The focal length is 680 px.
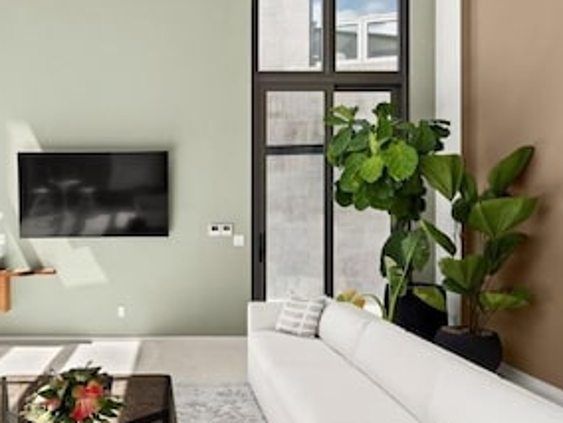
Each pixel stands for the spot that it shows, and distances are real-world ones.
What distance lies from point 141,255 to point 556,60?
11.8 ft

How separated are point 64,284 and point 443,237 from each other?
10.6 feet

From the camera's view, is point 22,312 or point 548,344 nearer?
point 548,344

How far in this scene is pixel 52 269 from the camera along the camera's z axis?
5.88 m

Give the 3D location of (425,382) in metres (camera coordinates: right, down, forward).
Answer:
(0.57, 0.70, 3.04)

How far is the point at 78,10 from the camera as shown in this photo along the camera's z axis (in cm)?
587

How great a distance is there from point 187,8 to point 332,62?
1.45 metres

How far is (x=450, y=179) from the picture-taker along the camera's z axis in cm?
535

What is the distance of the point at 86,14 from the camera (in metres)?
5.89

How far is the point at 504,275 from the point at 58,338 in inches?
145

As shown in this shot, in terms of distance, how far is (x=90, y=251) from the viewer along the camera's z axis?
5998mm

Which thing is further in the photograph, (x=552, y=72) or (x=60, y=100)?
(x=60, y=100)

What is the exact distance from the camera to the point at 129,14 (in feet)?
19.6

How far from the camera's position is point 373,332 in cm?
377

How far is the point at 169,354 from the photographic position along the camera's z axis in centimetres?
556

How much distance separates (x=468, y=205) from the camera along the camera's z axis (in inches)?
204

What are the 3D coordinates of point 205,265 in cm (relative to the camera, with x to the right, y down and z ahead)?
(-71, 49, 624)

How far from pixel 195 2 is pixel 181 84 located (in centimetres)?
76

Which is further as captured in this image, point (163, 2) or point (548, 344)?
point (163, 2)

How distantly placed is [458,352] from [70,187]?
336 centimetres

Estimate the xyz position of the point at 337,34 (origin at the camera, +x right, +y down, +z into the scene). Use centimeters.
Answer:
(51, -167, 648)
